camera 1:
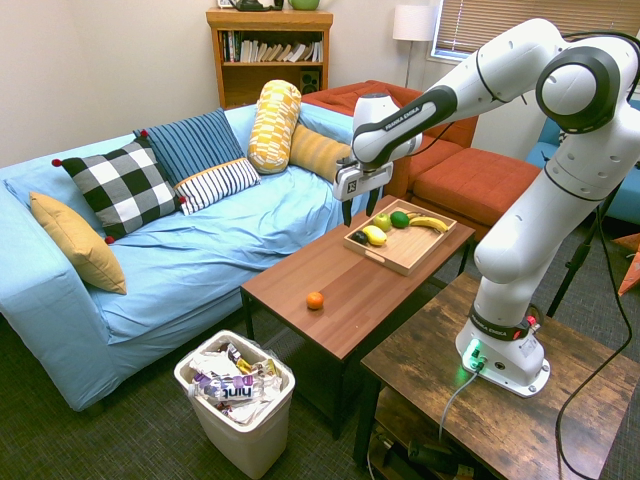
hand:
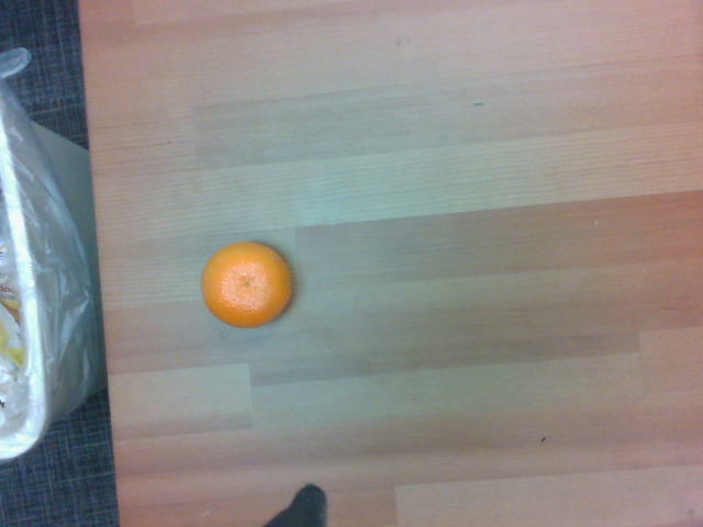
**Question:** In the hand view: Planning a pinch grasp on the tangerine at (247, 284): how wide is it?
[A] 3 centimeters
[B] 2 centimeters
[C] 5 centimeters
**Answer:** [C]

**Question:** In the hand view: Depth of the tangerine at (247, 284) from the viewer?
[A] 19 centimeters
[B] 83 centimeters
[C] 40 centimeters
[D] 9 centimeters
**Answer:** [C]

